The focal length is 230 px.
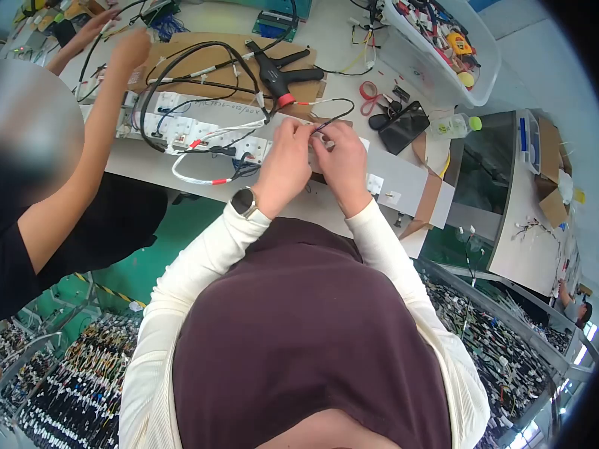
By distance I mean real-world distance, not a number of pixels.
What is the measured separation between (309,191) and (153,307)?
0.384m

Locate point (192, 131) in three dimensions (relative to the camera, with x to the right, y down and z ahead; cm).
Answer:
(-18.4, -16.8, 35.2)

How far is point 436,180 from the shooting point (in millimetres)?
474

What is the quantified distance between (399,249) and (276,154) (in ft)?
0.841

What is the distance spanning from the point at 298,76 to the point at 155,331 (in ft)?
1.793

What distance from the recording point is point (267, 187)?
30.3 cm

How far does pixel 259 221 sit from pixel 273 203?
3.1 cm

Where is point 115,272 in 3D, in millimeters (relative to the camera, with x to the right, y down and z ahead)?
(-1374, 360, 1293)

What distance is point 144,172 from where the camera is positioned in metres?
0.457

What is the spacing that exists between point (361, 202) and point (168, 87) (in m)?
0.455

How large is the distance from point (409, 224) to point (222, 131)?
44.8cm

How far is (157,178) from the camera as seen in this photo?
1.528 feet

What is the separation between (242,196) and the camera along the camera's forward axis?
0.299 m

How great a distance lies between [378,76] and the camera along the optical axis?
48.0 cm

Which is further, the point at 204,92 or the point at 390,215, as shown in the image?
the point at 390,215

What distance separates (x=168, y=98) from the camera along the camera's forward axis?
12.67 inches

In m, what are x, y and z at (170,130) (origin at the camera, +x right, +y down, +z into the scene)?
(-0.229, -0.175, 0.346)

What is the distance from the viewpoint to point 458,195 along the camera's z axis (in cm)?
154.2

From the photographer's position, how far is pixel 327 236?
0.466 meters
